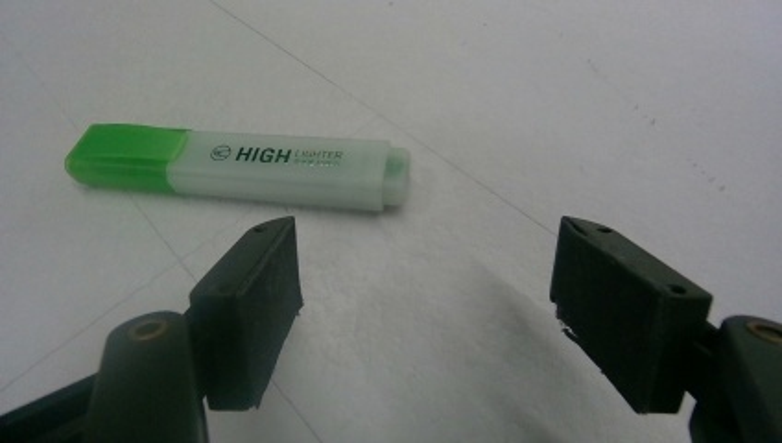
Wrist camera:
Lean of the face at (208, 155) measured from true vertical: 84 deg
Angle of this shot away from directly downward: 32 deg
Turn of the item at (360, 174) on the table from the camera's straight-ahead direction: 81 deg
